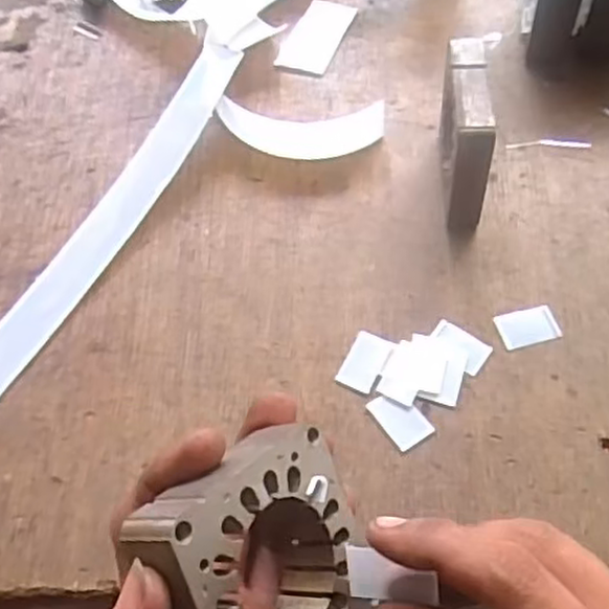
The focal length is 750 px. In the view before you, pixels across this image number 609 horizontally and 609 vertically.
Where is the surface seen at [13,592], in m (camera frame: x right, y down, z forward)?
(-0.132, 0.131, 0.340)

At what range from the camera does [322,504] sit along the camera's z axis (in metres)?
0.26

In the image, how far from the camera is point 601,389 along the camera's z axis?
366 millimetres

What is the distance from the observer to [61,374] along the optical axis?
396 mm

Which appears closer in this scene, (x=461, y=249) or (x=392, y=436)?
(x=392, y=436)

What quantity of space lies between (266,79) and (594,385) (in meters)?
0.28

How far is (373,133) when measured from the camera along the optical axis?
1.524 ft

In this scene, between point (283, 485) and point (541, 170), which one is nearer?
point (283, 485)

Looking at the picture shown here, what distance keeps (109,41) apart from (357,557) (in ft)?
1.35

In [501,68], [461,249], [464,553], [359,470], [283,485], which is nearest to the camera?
[464,553]

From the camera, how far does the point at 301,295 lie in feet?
1.34

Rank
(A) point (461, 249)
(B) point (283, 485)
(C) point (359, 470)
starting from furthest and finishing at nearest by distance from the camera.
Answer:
(A) point (461, 249)
(C) point (359, 470)
(B) point (283, 485)

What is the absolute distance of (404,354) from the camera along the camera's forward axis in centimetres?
38.2

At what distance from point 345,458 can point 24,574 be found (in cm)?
15.7

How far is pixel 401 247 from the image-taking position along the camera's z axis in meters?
0.42

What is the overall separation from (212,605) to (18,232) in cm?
30.0

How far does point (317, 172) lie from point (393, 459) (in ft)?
0.61

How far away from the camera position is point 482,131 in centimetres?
36.5

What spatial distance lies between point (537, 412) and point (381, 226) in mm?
139

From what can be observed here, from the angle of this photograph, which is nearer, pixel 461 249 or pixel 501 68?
pixel 461 249

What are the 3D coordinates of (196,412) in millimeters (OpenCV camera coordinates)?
(-55, 55, 379)

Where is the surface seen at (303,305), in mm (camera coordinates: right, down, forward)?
(0, 0, 406)

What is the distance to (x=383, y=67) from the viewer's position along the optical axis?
49.7 cm
